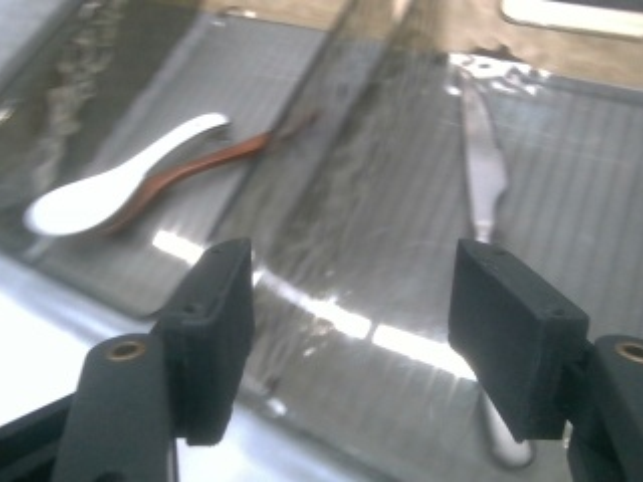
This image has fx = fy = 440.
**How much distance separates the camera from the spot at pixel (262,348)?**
About 19.1 centimeters.

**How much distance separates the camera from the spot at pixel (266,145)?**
About 19.2 centimeters.

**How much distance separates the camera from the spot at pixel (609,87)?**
About 26.7 centimeters.

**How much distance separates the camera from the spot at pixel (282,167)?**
About 20.7 centimeters.

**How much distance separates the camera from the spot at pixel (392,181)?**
About 25.8 centimeters.

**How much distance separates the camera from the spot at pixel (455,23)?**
About 28.2 centimeters.

